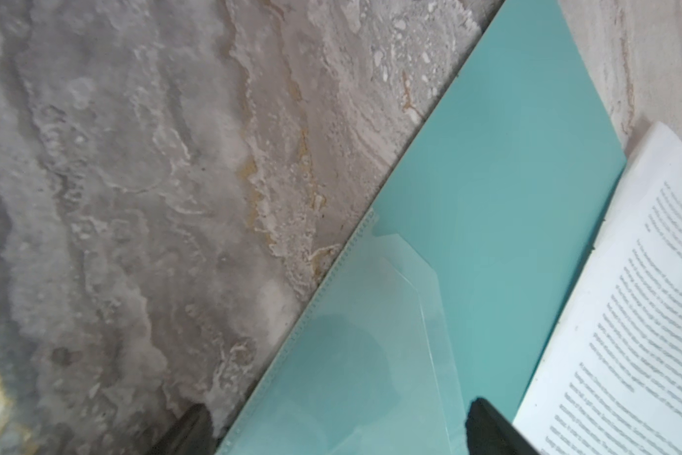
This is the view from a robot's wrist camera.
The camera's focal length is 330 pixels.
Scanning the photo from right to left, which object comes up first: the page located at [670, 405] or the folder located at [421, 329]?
the page
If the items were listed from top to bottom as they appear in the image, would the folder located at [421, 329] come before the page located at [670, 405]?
yes
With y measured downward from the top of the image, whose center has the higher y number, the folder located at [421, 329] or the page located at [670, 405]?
the page
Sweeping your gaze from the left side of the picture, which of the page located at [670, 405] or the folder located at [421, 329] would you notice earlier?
the folder
